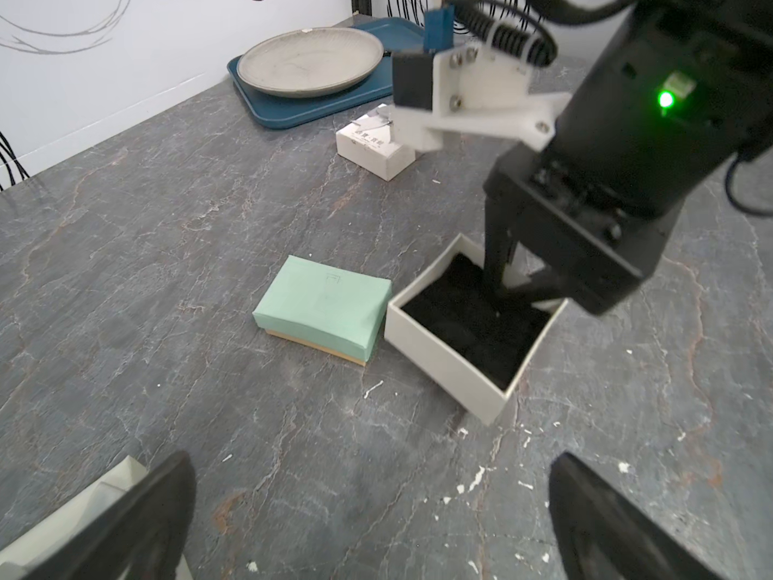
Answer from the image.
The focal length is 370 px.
Q: lateral offset of the open white lift-off lid box seen at (x=443, y=371) from the end effector's fingertips. [m] Count right as positive.
0.037
How far apart are the fingertips and the mint-green box seen at (x=324, y=311) (m)?
0.147
Compute the distance along the gripper's forward axis from the finger tips to the small patterned box seen at (x=372, y=145). [m]
0.310
Give the two-axis move, ignoring depth, that centers the gripper on the small patterned box seen at (x=372, y=145). [m] Use signs: + is right and up.
-0.001, 0.015
if the hand moves 0.04 m straight ahead, does it still fall short of the open white lift-off lid box seen at (x=443, y=371)
Yes or no?
yes
